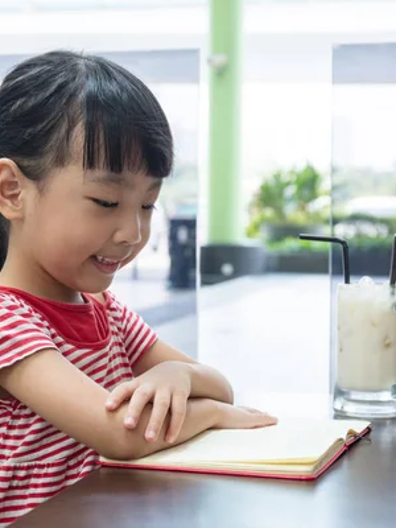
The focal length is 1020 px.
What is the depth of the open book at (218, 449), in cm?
91.3
